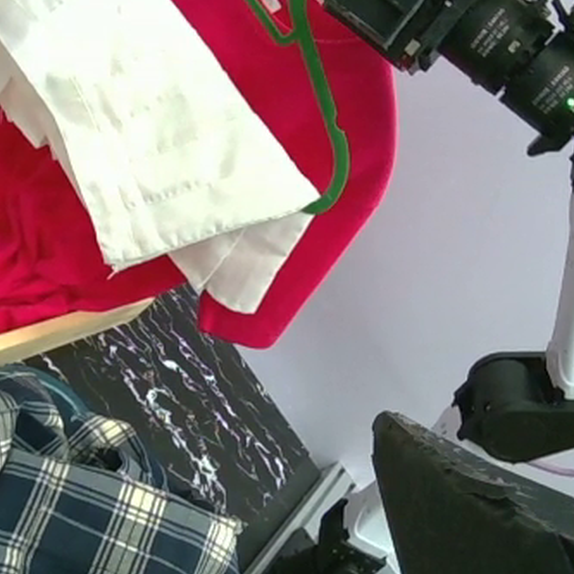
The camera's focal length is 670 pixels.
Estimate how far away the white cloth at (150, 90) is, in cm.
57.6
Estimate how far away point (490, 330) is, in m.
0.936
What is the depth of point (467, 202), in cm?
90.5
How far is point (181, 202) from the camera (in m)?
0.604
